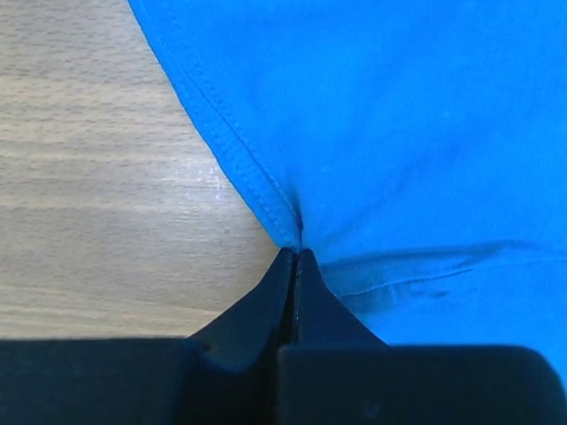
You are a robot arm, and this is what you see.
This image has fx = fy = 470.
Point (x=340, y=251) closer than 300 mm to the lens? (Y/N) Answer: Y
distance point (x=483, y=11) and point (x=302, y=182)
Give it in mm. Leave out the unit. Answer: 69
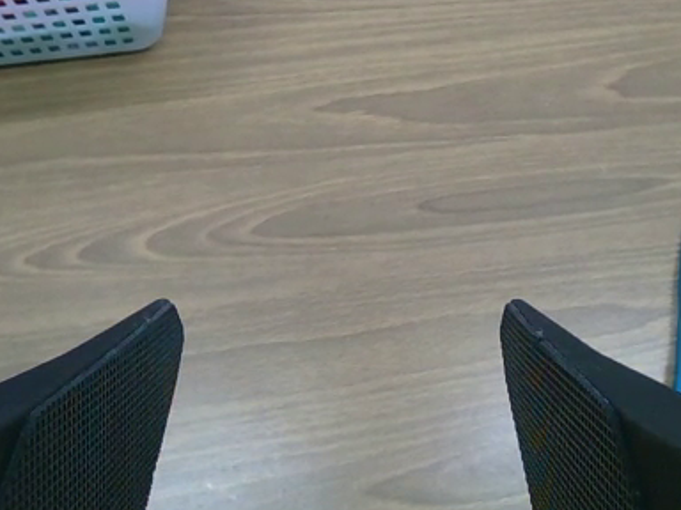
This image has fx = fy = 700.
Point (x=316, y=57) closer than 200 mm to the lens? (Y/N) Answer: N
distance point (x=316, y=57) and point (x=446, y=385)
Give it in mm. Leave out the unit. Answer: 217
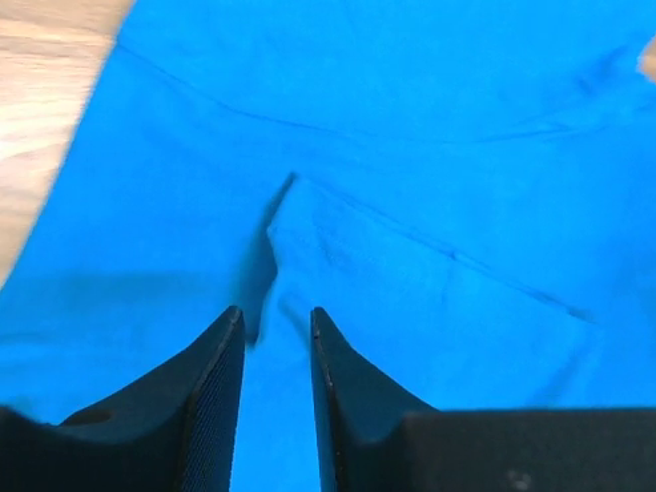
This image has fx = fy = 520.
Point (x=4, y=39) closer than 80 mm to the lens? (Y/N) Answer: N
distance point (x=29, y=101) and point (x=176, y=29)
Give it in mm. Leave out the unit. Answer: 57
